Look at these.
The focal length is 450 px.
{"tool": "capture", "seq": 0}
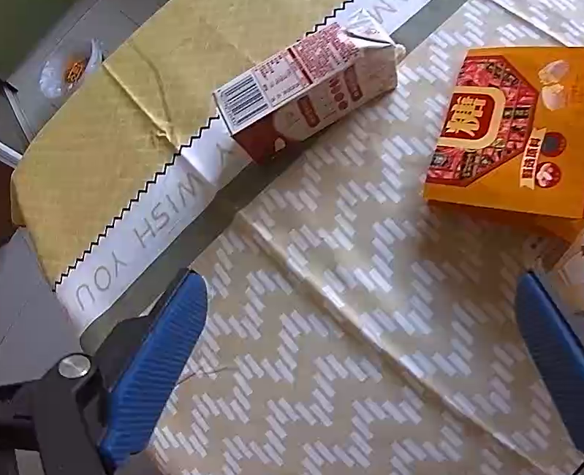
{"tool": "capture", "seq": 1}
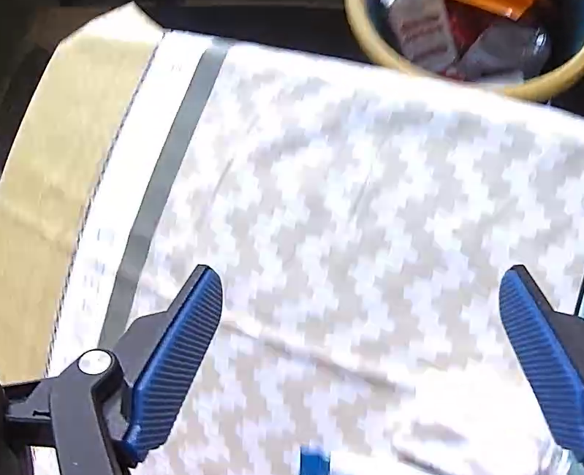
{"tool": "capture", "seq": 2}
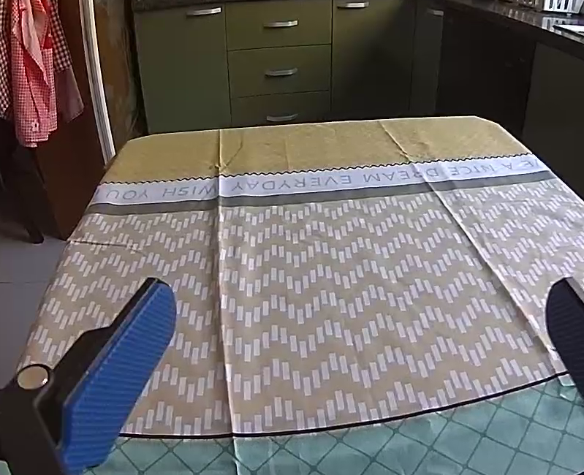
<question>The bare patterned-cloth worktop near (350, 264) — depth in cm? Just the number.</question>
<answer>44.8</answer>
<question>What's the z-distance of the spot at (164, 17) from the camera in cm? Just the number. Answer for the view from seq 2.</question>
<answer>188.3</answer>
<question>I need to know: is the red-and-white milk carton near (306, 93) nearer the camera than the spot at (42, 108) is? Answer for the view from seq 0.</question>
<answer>Yes</answer>
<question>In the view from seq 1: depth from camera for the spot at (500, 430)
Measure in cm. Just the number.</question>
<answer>21.1</answer>
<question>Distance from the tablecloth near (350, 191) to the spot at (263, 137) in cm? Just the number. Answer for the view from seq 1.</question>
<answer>7.8</answer>
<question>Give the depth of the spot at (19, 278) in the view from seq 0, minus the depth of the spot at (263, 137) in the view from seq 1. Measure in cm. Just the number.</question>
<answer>108.1</answer>
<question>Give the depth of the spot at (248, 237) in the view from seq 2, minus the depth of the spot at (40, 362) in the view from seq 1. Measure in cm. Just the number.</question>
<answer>11.9</answer>
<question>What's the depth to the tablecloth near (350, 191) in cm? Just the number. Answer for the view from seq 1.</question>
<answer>29.0</answer>
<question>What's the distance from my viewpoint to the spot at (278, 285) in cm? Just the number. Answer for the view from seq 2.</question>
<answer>42.8</answer>
